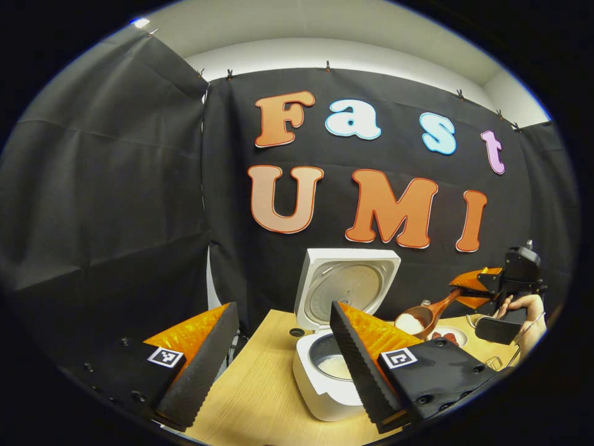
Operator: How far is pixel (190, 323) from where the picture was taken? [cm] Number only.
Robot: 10.0
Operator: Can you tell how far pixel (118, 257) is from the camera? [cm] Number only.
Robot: 38.8
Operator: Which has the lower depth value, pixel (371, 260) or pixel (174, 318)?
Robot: pixel (371, 260)
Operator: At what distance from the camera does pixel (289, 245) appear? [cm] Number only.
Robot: 82.4
